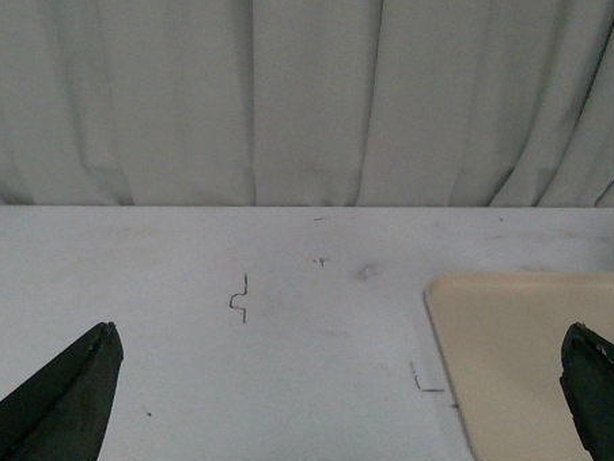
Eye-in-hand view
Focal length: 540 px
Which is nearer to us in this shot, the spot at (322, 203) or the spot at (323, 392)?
the spot at (323, 392)
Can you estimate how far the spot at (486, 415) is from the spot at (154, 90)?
~41 centimetres
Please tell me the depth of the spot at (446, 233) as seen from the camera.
~60 centimetres
